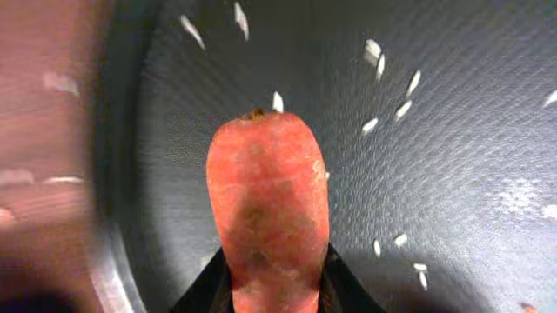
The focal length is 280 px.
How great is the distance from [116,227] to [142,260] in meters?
0.019

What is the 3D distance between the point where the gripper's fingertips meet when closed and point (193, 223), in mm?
52

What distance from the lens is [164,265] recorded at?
134 mm

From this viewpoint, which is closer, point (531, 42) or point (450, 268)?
point (531, 42)

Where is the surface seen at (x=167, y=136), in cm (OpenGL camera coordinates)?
(-4.8, 0.9, -12.2)

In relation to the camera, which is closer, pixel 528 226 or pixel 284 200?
pixel 284 200

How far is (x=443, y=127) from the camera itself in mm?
117

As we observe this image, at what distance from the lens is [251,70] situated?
0.115m

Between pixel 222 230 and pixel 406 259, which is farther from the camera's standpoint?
pixel 406 259

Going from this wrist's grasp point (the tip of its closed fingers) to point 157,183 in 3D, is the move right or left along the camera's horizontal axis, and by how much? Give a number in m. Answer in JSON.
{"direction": "left", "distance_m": 0.054}

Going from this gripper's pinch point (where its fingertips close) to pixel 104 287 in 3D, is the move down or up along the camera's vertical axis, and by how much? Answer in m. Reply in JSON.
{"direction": "down", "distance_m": 0.032}

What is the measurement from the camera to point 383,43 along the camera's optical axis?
0.365 feet

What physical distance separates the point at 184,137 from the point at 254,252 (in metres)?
0.069

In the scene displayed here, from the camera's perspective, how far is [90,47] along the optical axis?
11.9cm

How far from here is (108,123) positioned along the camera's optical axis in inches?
4.64

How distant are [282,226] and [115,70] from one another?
94 millimetres

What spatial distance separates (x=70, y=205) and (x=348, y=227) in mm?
132

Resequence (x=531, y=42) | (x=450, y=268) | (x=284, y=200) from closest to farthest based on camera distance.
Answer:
(x=284, y=200)
(x=531, y=42)
(x=450, y=268)

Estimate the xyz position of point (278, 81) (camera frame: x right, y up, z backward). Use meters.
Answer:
(-0.001, 0.031, -0.116)

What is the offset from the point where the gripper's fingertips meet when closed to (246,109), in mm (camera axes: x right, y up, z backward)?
(-13, 54, -23)

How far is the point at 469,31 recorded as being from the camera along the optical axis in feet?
0.358

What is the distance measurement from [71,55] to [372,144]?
0.441ft

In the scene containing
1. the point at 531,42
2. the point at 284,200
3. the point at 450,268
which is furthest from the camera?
the point at 450,268

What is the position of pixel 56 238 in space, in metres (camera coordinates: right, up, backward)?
(-0.110, -0.040, -0.138)

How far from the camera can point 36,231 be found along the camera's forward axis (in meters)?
0.138

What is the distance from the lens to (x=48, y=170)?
0.430ft

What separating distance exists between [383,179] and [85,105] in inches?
5.34
